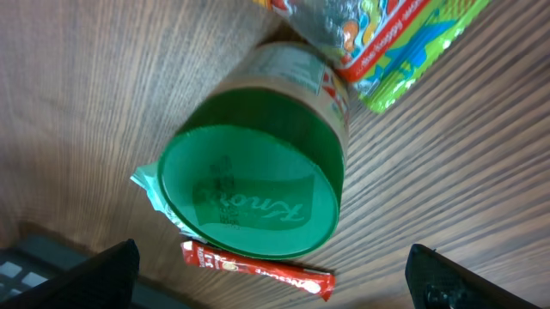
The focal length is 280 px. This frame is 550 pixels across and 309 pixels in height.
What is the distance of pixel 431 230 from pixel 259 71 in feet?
0.572

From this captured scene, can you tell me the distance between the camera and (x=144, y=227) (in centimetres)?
29.6

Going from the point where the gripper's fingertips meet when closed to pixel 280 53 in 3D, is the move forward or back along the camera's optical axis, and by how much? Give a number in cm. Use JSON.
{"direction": "forward", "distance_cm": 2.2}

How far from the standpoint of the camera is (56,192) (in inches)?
11.76

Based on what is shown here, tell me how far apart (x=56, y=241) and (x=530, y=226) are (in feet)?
1.679

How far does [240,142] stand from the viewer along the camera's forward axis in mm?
82

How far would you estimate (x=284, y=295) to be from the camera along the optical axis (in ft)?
1.023

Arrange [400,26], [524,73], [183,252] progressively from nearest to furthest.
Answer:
[400,26]
[524,73]
[183,252]

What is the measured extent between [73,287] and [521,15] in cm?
18.1

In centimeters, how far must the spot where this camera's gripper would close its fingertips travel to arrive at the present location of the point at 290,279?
19.2

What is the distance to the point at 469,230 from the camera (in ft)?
0.626

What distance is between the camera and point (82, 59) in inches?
7.19

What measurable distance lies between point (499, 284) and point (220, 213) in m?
0.242

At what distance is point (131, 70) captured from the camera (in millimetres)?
178

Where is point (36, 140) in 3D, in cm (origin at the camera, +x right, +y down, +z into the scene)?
(-21.4, -1.2, 25.0)

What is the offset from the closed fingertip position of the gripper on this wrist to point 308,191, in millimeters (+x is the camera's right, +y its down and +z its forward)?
(11, -23, -7)

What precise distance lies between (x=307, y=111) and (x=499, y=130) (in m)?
0.120

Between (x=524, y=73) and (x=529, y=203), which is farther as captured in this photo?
(x=529, y=203)

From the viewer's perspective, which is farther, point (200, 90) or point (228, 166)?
point (200, 90)

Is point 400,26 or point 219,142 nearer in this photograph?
point 219,142

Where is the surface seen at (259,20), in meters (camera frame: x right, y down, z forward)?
(-0.006, -0.068, 0.140)

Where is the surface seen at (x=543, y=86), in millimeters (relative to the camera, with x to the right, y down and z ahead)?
(125, -31, 127)

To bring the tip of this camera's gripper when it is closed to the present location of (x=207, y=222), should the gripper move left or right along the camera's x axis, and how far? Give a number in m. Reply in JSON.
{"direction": "left", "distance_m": 0.024}

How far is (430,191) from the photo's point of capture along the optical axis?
0.586ft

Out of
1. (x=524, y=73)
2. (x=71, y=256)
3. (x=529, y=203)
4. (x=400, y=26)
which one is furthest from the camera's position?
(x=71, y=256)

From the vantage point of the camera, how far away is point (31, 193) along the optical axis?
0.314 meters

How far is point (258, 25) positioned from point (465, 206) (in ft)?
0.557
